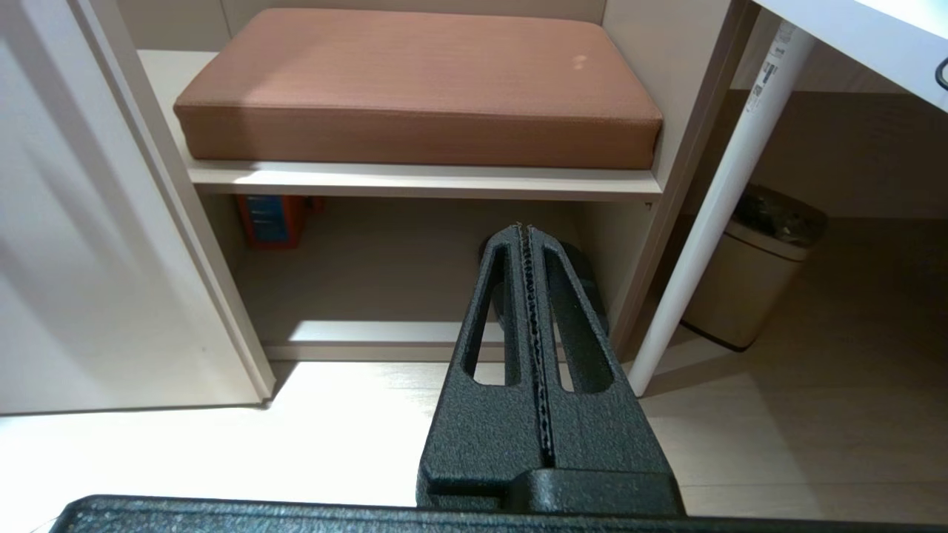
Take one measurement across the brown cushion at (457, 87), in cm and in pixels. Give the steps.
Real size ≈ 67.5 cm
Endpoints: (192, 82), (645, 92)
Size in pixels = √((645 - 192)² + (92 - 82)²) = 453 px
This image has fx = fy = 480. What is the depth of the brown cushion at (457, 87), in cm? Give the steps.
Distance = focal length · real size / size in pixels = 480 · 67.5 / 453 = 71.5 cm
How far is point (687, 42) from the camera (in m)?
0.629
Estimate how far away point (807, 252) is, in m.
0.840
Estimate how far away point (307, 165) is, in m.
0.712
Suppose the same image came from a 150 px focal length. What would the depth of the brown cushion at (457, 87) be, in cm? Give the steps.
Distance = focal length · real size / size in pixels = 150 · 67.5 / 453 = 22.4 cm
